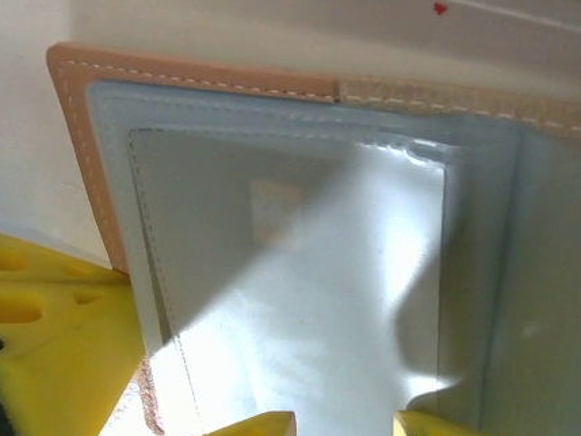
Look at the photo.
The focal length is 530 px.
Estimate the distance from the camera to point (355, 249). [cm]
8.2 cm.

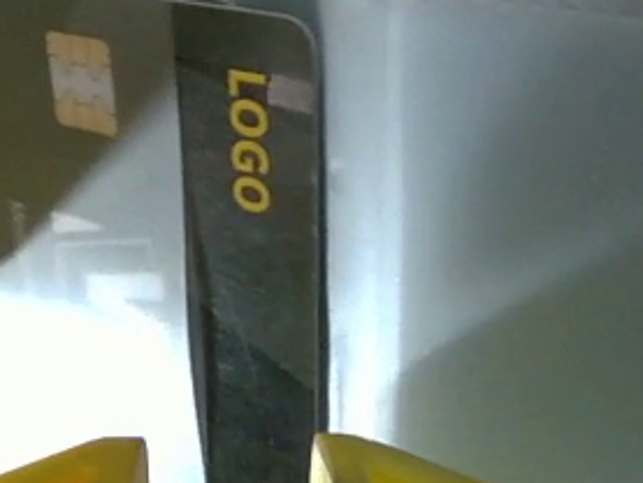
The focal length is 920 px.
Estimate the distance from the camera to point (500, 449). [cm]
10.2 cm.

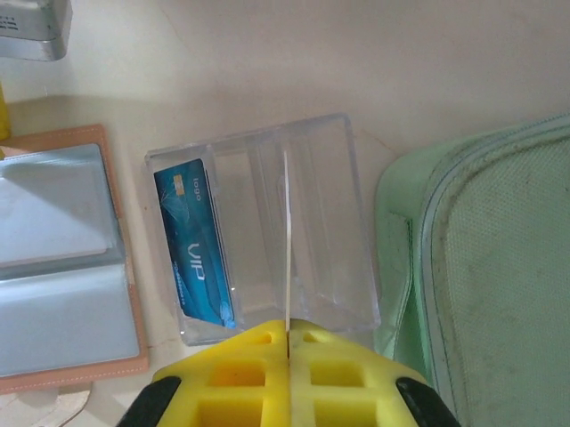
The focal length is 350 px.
Estimate the distance from the camera to point (305, 70). [cm]
21.5 cm.

